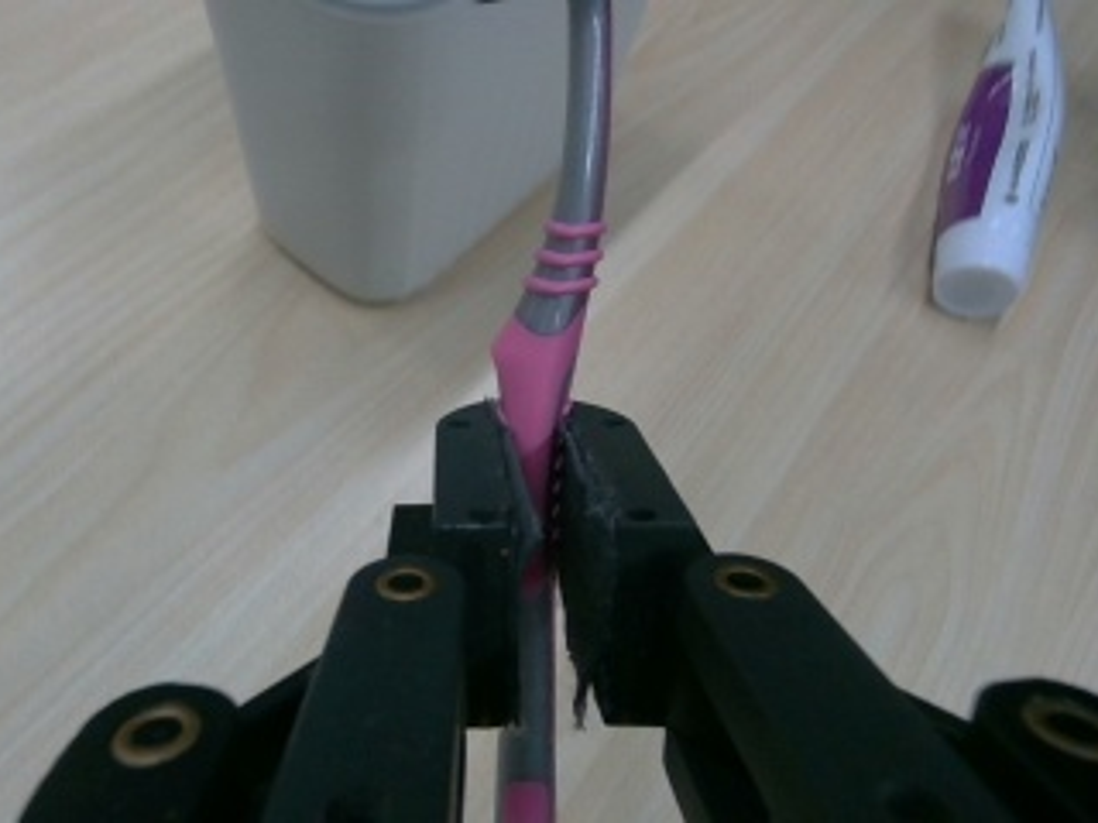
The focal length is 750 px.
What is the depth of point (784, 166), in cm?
30.6
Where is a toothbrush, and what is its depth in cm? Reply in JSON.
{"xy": [533, 351], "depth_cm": 9.7}
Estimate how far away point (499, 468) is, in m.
0.089
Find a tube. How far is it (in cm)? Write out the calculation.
Pixel: (1007, 132)
Endpoints: (950, 146), (1050, 169)
Size in the image = sqrt((1050 - 950)^2 + (169 - 146)^2) = 103 px
Real size: about 3.8 cm
Depth = focal length * real size / size in the image = 750 * 3.8 / 103 = 27.7 cm
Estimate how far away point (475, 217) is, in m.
0.256
